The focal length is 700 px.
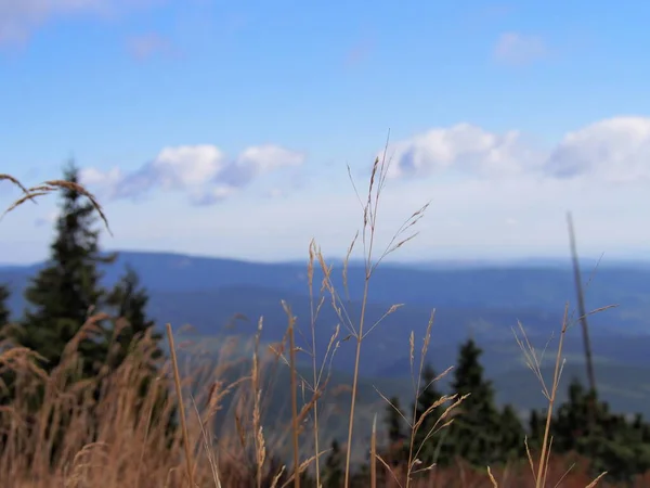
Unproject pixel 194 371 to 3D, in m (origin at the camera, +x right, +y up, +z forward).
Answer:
(-0.76, -0.74, 4.04)

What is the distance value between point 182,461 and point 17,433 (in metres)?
1.84

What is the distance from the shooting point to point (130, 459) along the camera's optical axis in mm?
2885

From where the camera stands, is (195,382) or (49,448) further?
(195,382)

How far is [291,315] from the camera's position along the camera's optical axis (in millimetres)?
1064

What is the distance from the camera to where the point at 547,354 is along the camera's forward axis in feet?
4.04

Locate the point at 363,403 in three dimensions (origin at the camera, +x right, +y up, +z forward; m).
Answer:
(0.21, -0.89, 3.88)

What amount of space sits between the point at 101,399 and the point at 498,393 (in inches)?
115

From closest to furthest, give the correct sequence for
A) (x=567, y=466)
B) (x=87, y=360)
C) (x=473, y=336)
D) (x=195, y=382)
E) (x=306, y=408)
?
(x=306, y=408)
(x=567, y=466)
(x=195, y=382)
(x=473, y=336)
(x=87, y=360)

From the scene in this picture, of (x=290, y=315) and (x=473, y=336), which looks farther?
(x=473, y=336)

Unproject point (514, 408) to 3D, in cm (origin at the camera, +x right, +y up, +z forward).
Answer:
(148, -128, 544)

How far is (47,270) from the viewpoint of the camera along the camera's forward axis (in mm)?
12680

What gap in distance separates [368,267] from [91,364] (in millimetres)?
9863

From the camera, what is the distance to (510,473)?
3.37 meters

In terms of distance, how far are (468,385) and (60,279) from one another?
9.29 meters

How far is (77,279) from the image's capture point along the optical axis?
12.6 m

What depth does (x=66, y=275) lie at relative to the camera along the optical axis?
41.6ft

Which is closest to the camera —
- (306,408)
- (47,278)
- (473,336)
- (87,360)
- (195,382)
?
(306,408)

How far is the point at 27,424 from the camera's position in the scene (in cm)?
470

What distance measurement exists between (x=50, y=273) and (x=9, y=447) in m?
9.47

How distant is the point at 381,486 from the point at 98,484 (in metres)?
1.37

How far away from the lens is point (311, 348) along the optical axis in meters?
1.29

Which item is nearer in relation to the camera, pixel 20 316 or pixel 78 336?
pixel 78 336
